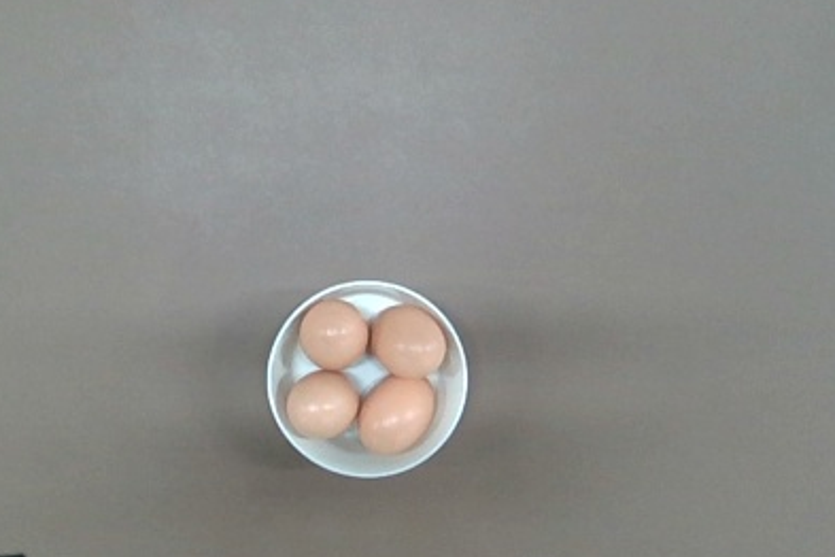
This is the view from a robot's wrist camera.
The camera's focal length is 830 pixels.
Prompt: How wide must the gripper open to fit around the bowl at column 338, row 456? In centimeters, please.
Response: 12.1 cm

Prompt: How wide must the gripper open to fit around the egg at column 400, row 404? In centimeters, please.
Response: 4.3 cm

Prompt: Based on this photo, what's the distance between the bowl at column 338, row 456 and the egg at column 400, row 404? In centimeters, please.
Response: 5.0 cm

